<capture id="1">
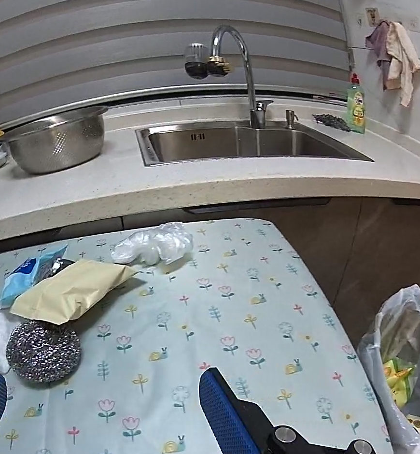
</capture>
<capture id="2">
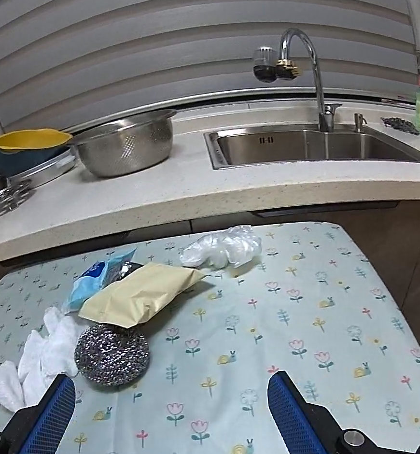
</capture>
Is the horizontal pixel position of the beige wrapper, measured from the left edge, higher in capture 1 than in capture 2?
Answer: no
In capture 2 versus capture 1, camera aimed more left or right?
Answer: left
